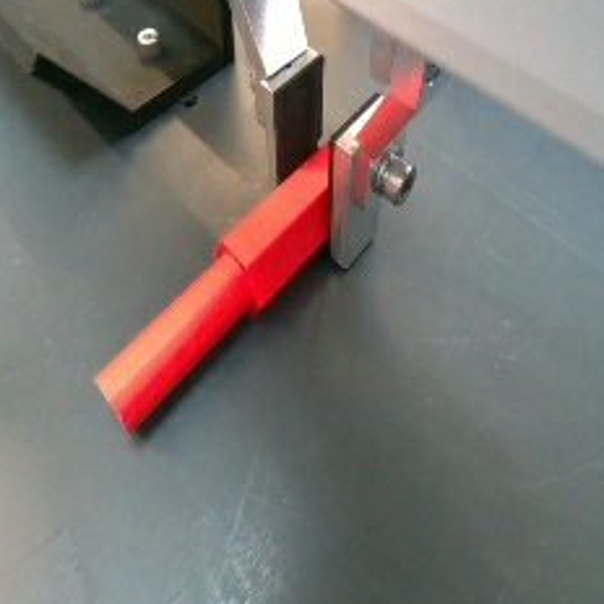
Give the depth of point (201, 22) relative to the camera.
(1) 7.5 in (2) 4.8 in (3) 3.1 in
(1)
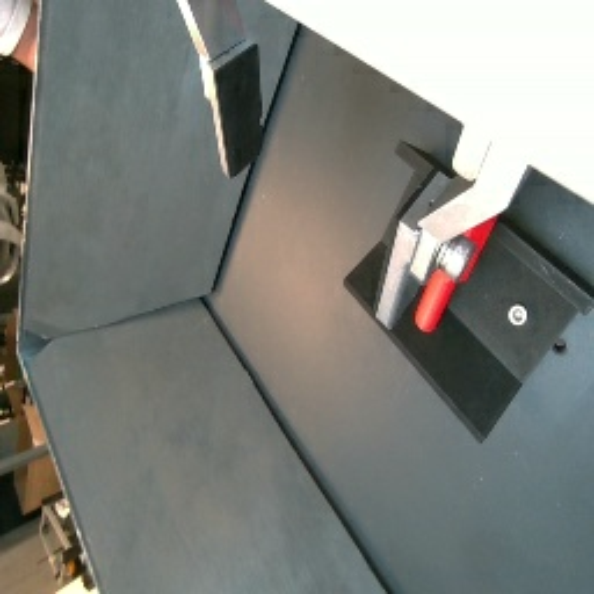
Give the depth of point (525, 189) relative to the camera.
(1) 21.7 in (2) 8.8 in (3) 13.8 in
(2)
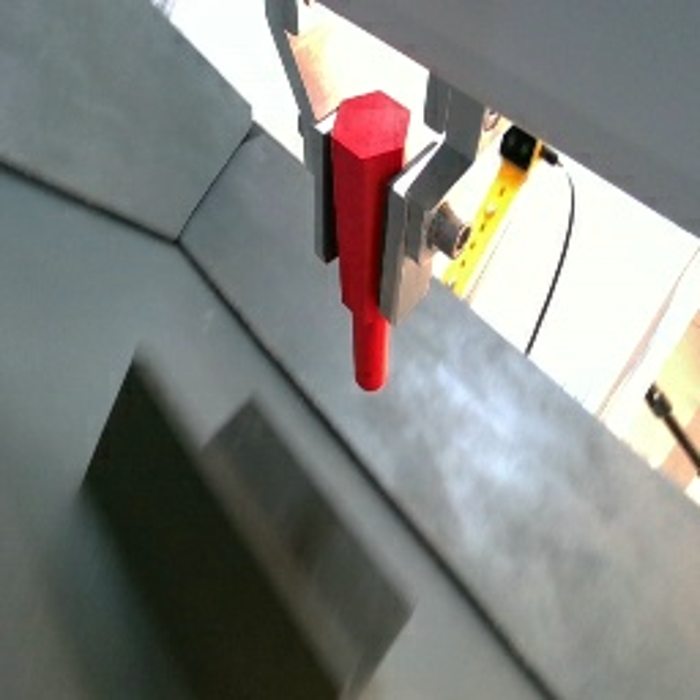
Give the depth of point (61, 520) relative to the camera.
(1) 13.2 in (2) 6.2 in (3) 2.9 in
(2)
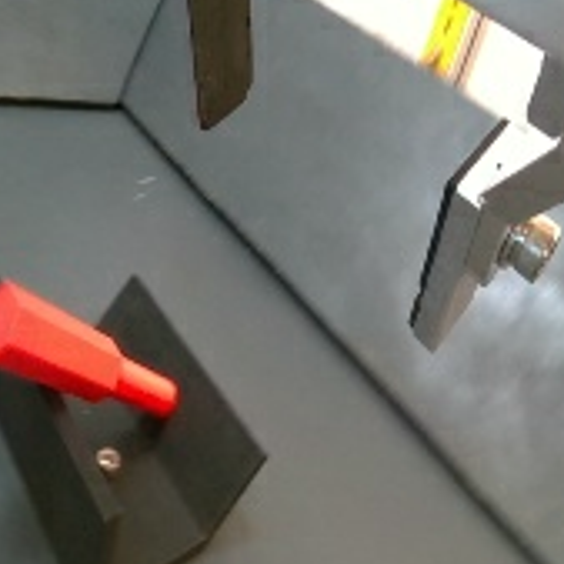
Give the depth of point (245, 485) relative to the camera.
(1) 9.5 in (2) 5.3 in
(1)
